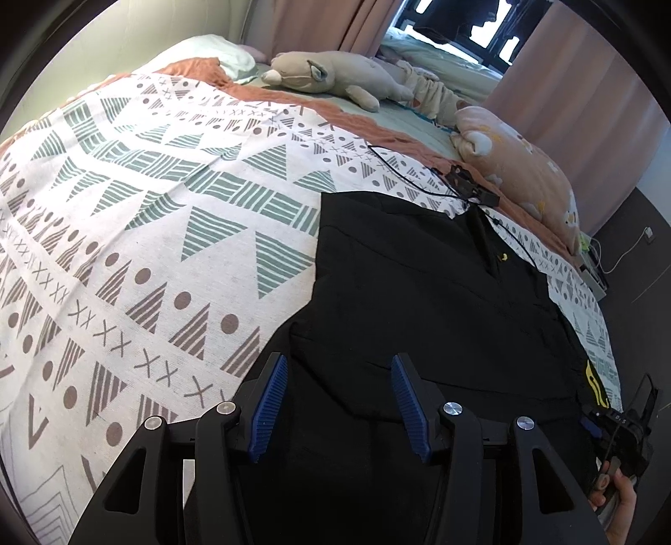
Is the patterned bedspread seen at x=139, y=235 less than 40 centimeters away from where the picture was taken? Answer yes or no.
Yes
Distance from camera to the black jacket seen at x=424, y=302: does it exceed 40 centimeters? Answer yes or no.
No
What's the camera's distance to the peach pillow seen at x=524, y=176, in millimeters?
639 millimeters
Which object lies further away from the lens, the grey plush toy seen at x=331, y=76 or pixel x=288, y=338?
The grey plush toy seen at x=331, y=76
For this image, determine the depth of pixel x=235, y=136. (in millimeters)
351 millimeters
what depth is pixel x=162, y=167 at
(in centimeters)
26.4 centimeters
